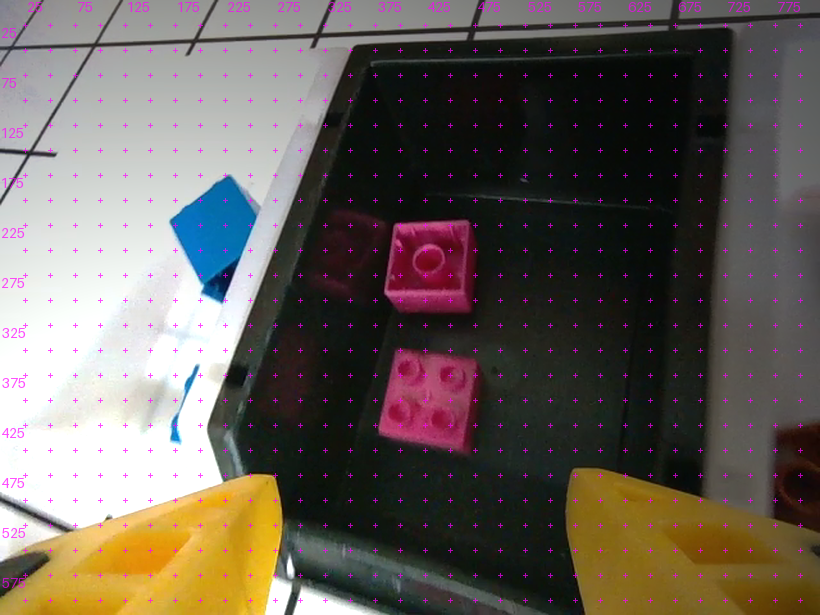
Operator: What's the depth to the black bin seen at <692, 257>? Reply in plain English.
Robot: It's roughly 12 cm from the lens.
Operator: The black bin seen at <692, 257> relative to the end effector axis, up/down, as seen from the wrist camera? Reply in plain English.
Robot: It's 3 cm up.
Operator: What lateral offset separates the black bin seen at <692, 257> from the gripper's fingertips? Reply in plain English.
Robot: Close to 6 cm to the right.
